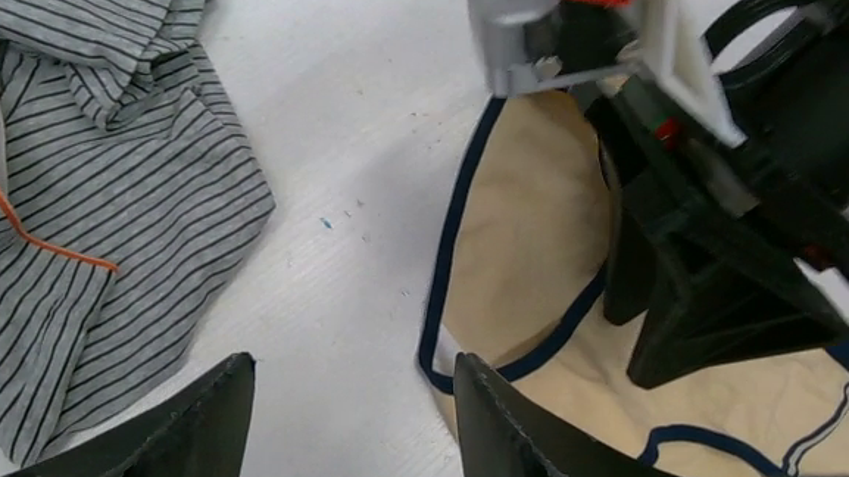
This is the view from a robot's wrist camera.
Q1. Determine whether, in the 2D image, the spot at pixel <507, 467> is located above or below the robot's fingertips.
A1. The spot at pixel <507, 467> appears below the robot's fingertips in the 2D image.

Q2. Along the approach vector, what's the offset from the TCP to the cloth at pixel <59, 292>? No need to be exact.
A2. Close to 6cm.

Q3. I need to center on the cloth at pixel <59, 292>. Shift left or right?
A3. Pretty sure it's left.

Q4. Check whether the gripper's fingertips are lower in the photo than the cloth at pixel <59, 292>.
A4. Yes.

